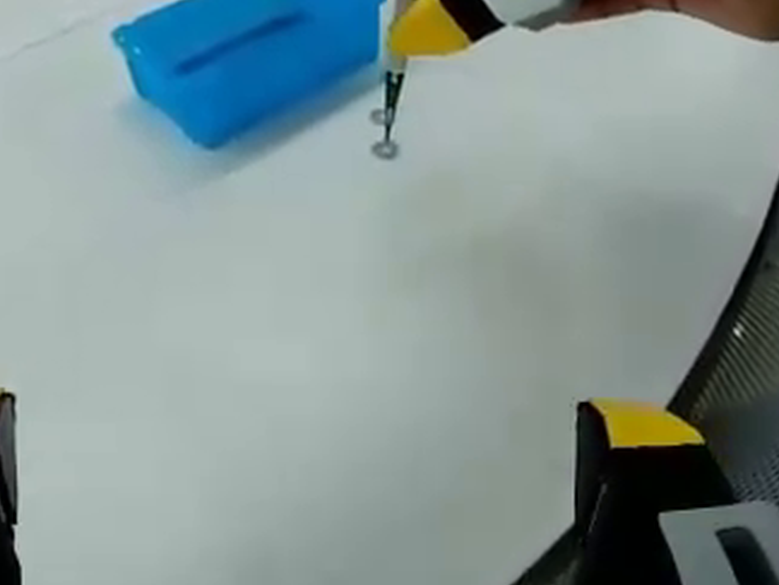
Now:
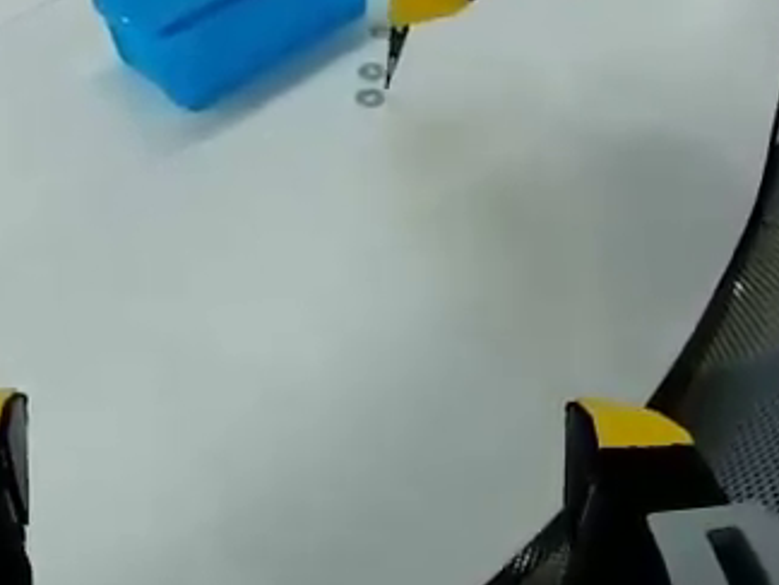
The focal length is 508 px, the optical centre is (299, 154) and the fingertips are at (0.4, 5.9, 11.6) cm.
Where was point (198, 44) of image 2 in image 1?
[214, 83]
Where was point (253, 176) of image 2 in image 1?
[265, 216]
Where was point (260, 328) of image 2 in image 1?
[268, 362]
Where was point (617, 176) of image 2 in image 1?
[625, 229]
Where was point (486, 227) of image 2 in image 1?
[493, 274]
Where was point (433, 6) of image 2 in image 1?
[434, 42]
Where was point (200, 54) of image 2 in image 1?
[216, 92]
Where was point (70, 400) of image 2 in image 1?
[71, 414]
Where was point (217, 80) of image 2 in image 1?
[232, 119]
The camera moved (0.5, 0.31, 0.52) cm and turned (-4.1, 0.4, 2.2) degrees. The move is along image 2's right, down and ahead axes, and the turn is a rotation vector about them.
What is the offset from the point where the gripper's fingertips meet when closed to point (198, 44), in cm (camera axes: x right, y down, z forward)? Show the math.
Match in image 1: (214, 83)
Lens distortion: small
Without the rotation = (214, 83) rotated by (4.1, -0.4, -2.2) degrees = (206, 49)
Shift in x = 206 − 198 = 8 px, too small to triangulate
Estimated depth ≈ 27.1 cm
Right of the camera ≈ -5.5 cm
Down from the camera ≈ -6.0 cm
From the fingertips = (right, down, depth) − fingertips = (-5.5, -6.0, 27.1) − (0.4, 5.9, 11.6) = (-5.9, -11.9, 15.5) cm
Between the fingers? no
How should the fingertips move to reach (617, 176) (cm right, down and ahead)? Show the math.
Match in image 1: (625, 229)
Lens distortion: too large to triangulate
Estimated depth ≈ 22.2 cm
Right of the camera ≈ 16.2 cm
Down from the camera ≈ 1.1 cm
From the fingertips = (right, down, depth) − fingertips = (16.2, 1.1, 22.2) − (0.4, 5.9, 11.6) = (15.8, -4.8, 10.6) cm
Between the fingers? no
